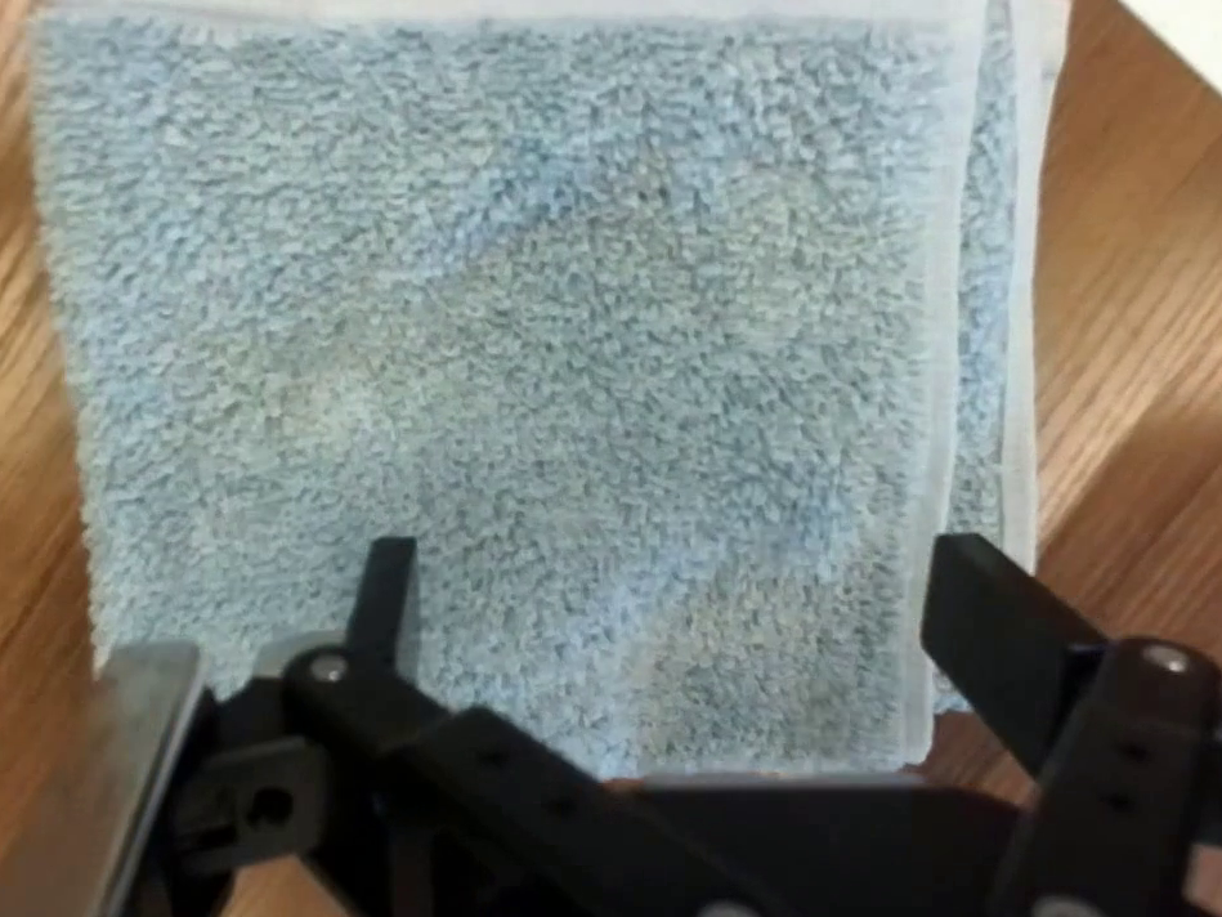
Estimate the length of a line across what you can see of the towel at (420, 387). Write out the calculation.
Real size ≈ 16.7 cm
Opposite edges: (68, 387), (956, 387)
Size in the image = 956 - 68 = 888 px
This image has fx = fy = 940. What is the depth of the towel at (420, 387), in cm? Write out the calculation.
Distance = focal length * real size / size in the image = 940 * 16.7 / 888 = 17.7 cm
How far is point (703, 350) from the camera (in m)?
0.18
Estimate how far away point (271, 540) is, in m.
0.18
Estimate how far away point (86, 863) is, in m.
0.08
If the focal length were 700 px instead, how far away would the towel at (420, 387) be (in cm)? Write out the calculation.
Distance = focal length * real size / size in the image = 700 * 16.7 / 888 = 13.2 cm
